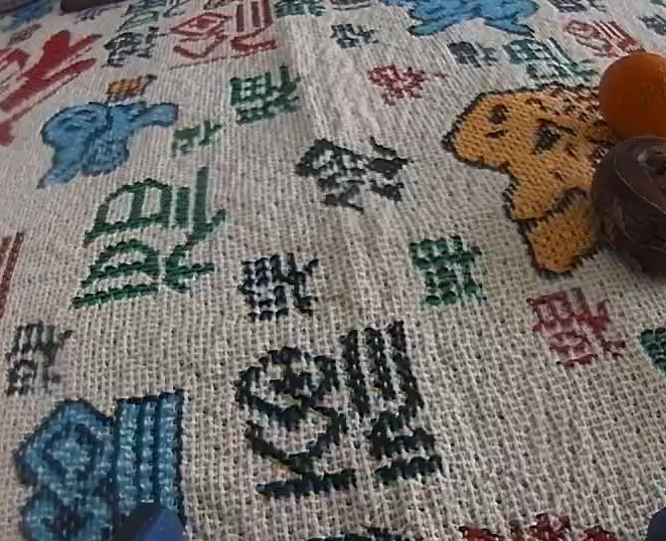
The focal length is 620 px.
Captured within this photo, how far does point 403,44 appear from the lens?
0.806 feet

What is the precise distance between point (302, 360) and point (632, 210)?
0.088 meters

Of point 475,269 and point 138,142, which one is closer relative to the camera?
point 475,269

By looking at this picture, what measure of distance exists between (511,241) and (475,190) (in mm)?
22

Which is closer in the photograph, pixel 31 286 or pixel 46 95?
pixel 31 286

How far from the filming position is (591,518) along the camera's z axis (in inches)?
4.17

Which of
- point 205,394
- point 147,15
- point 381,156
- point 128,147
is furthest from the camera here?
point 147,15

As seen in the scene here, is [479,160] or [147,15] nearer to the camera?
[479,160]

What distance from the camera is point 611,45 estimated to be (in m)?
0.241

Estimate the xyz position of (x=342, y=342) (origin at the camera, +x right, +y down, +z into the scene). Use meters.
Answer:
(0.002, 0.017, 0.143)

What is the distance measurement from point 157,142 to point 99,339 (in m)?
0.089

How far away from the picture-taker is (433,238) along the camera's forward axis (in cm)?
16.1

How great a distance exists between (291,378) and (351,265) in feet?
0.113

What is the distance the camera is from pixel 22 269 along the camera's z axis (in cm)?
17.7

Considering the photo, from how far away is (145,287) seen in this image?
165 millimetres

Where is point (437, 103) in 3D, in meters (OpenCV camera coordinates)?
(0.036, -0.060, 0.213)

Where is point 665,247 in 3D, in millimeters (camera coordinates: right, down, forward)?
(81, -7, 137)

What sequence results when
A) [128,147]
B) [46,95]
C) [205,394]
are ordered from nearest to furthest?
[205,394], [128,147], [46,95]

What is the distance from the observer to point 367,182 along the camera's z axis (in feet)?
0.600

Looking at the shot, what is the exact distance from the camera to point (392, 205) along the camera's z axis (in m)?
0.174

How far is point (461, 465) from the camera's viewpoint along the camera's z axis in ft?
0.385

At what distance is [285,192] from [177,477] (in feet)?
0.300

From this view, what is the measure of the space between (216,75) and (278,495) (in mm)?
181
